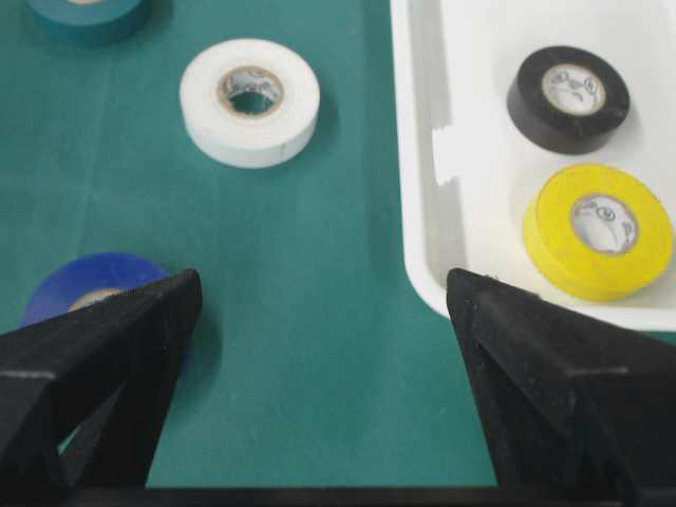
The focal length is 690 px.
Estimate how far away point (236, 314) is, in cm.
33.4
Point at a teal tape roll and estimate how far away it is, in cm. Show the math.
Pixel: (76, 21)
Edges: (38, 23), (144, 23)
Size in the image = 144 - 38 = 106 px
Physical size ≈ 5.8 cm
Depth = focal length * physical size / size in the image = 690 * 5.8 / 106 = 37.8 cm
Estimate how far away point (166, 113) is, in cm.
38.2
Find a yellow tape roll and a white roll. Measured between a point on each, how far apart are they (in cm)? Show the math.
Yellow tape roll: pixel (597, 229), depth ≈ 36.5 cm
White roll: pixel (230, 69), depth ≈ 37.8 cm
Offset in the image plane ≈ 21.6 cm
Depth offset = 37.8 - 36.5 = 1.3 cm
Total distance = sqrt(offset in the image plane^2 + depth offset^2) = sqrt(21.6^2 + 1.3^2) = 21.6 cm
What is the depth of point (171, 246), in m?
0.35
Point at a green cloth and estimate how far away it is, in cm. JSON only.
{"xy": [324, 379], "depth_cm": 32.4}
